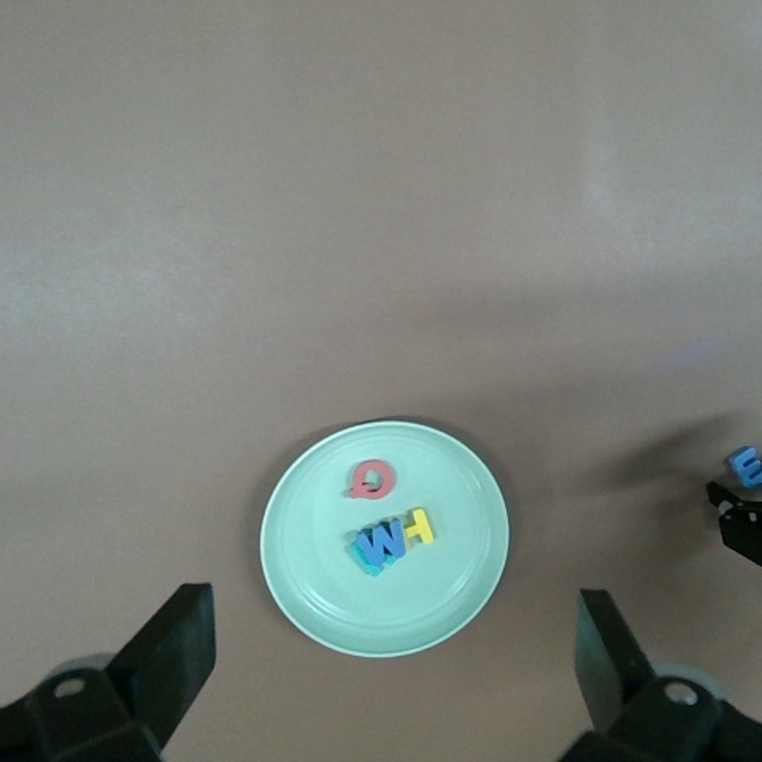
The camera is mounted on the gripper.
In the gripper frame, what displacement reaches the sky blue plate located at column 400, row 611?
0.020 m left, then 0.161 m down, then 0.349 m forward.

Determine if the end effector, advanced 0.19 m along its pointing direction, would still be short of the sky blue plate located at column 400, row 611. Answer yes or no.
Yes.

